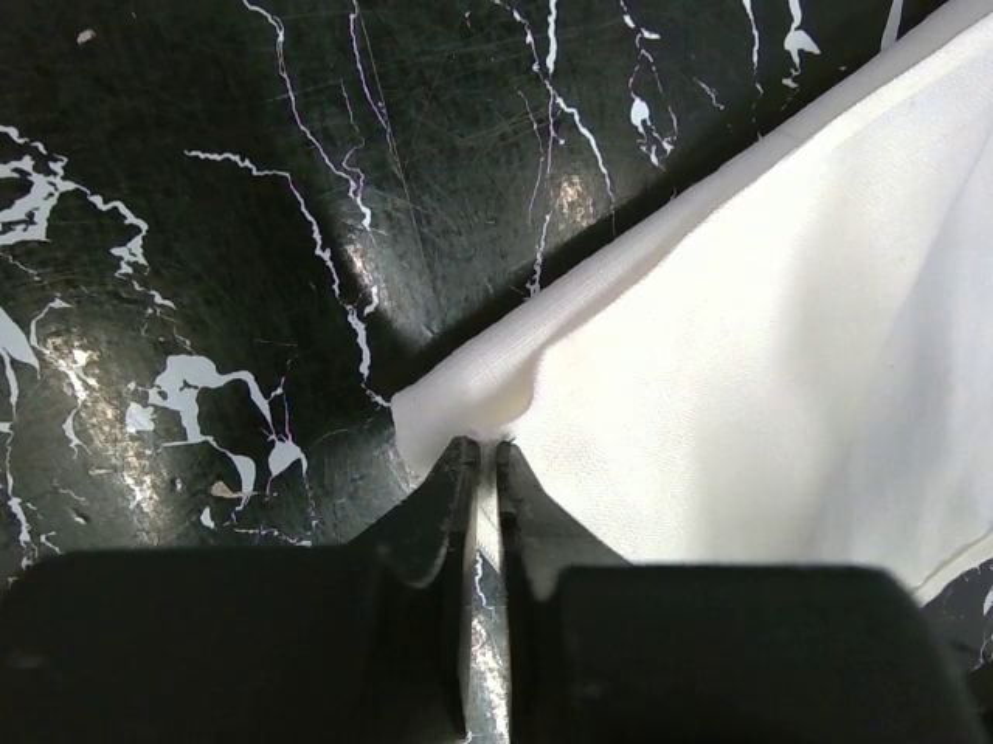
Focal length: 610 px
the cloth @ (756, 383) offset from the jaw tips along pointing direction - 4.6 cm.
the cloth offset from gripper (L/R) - 8.6 cm right.
